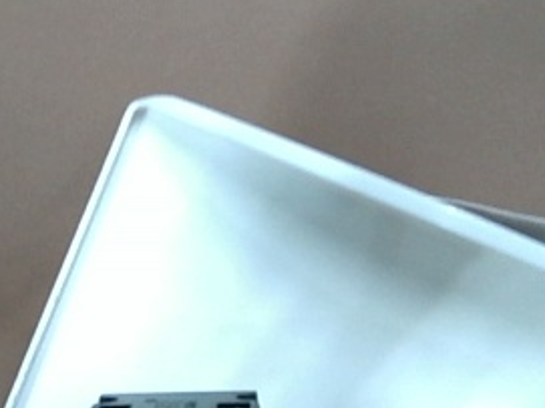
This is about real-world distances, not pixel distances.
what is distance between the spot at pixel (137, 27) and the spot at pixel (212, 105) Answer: 1.9 inches.
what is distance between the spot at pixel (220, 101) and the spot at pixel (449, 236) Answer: 6.7 inches.
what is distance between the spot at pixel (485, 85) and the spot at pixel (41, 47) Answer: 8.2 inches.
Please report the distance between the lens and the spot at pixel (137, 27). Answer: 13.7 inches.
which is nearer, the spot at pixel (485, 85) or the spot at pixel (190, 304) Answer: The spot at pixel (190, 304).
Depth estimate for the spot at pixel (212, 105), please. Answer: 14.0 inches.
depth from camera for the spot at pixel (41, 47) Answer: 13.5 inches.
